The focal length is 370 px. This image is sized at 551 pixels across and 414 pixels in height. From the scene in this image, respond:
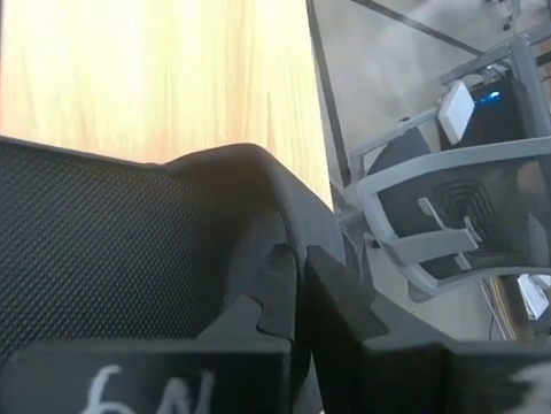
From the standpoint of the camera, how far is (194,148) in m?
0.200

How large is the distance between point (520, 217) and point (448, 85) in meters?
2.097

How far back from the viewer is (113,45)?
0.182 m

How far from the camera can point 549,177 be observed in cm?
91.0

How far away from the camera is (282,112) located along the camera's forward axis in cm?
25.1

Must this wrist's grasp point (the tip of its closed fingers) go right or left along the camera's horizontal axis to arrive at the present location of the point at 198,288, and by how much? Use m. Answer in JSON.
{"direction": "left", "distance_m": 0.034}

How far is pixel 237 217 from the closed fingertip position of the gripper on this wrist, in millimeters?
51

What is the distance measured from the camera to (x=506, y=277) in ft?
9.015

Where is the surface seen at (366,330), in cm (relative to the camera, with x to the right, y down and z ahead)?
(1.5, 2.0, 6.2)

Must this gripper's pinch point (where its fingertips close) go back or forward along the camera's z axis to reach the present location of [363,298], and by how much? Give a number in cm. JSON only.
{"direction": "back", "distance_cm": 3.6}

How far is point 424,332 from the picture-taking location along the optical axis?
0.062 meters

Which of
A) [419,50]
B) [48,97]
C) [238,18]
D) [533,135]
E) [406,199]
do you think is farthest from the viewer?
[419,50]

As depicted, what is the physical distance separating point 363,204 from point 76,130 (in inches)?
44.10

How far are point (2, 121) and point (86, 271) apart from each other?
0.264ft

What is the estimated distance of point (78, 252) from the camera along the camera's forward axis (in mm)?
118

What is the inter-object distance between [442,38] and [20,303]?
136.77 inches

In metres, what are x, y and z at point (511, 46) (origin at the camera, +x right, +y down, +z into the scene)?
(1.531, -1.042, 2.500)

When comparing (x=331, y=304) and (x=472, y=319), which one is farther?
(x=472, y=319)

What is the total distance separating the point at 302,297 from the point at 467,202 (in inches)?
45.01

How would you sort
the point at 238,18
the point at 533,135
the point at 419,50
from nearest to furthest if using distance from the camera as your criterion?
the point at 238,18
the point at 533,135
the point at 419,50

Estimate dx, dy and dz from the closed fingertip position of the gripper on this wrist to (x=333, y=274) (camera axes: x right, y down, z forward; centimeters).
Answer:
(0.8, -0.3, -2.4)

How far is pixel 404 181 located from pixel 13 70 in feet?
3.652

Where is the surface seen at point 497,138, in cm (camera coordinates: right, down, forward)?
(133.9, -41.3, 232.4)

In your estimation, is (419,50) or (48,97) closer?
(48,97)

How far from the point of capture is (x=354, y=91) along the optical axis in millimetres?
2061

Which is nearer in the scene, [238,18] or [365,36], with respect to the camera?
[238,18]

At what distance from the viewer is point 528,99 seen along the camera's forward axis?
233.6 cm
